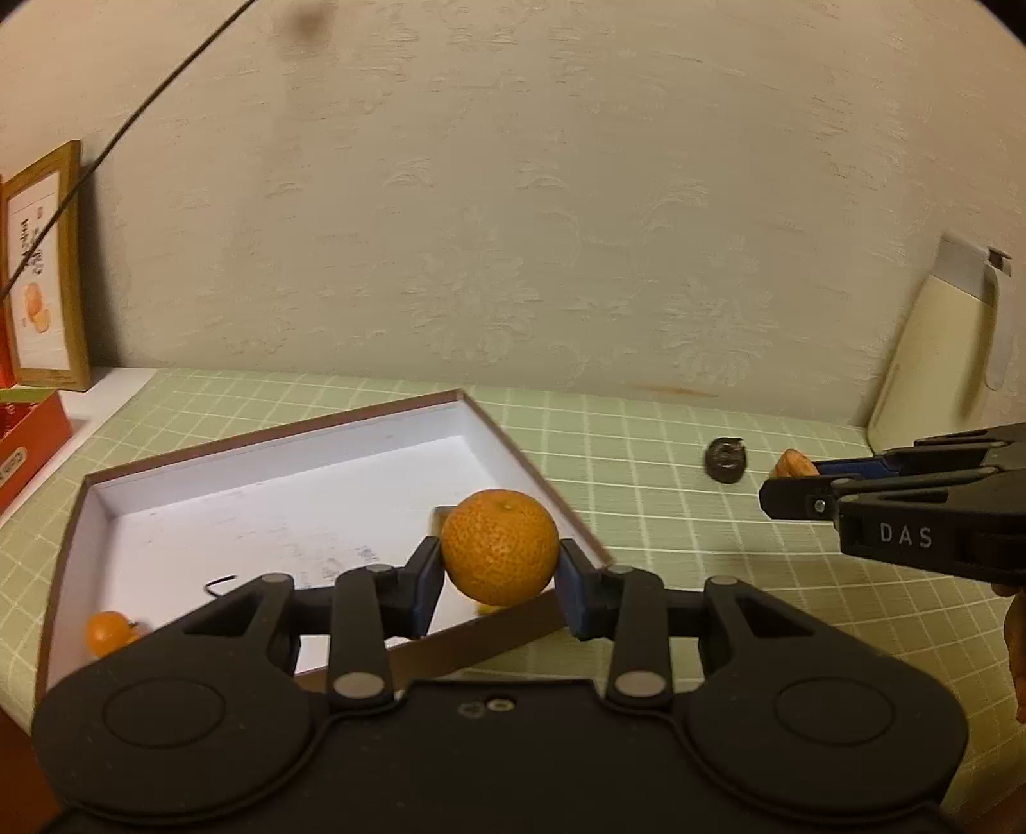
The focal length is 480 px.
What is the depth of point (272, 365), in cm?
52.3
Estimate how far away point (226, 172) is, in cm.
39.8
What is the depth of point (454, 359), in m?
0.500
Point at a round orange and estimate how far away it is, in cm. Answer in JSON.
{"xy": [500, 548], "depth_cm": 13.4}
